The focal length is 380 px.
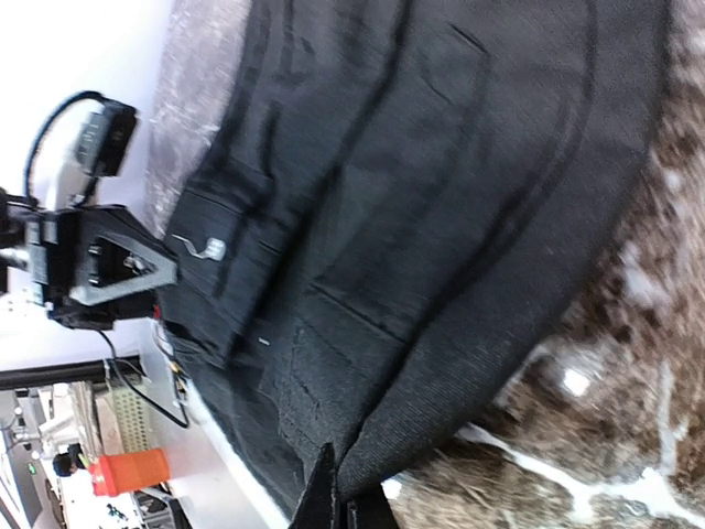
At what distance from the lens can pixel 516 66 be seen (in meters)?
0.104

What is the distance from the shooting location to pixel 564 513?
0.096m

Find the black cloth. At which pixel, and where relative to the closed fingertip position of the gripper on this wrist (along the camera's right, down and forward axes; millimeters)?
[441, 220], offset (34, -67, 35)

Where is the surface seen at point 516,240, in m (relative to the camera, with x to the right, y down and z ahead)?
(0.053, -0.007, 0.108)

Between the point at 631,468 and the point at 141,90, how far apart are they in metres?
0.713

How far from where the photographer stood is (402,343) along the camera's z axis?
13.1 cm

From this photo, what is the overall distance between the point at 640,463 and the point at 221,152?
28.1cm

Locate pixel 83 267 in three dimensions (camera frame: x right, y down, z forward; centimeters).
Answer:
(-18.0, 0.1, 21.9)

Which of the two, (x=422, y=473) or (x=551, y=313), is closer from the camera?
(x=551, y=313)

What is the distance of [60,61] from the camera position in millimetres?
433

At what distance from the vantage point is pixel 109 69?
48.6cm

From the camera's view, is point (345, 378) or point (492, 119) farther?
point (345, 378)

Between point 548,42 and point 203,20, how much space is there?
15.28 inches

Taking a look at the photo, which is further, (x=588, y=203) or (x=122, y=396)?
(x=122, y=396)

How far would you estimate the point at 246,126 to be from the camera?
235 millimetres

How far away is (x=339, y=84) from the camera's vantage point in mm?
164

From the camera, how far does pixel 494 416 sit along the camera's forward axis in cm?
12.1

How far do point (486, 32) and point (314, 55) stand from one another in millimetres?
101
